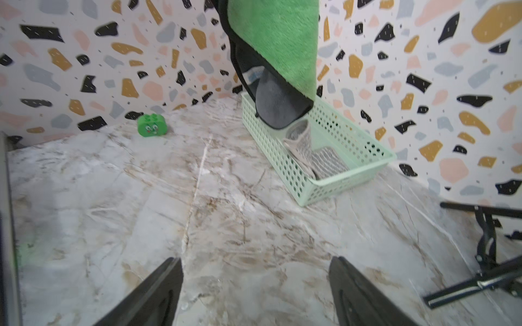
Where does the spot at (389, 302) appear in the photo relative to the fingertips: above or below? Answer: below
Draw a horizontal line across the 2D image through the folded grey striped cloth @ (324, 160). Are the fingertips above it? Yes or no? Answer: no
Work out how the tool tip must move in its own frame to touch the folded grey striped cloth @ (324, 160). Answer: 16.6 cm to the right, 11.4 cm down, 34.8 cm forward
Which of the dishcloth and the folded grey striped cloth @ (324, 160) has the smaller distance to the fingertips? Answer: dishcloth
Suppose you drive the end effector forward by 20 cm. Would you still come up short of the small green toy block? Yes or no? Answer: yes
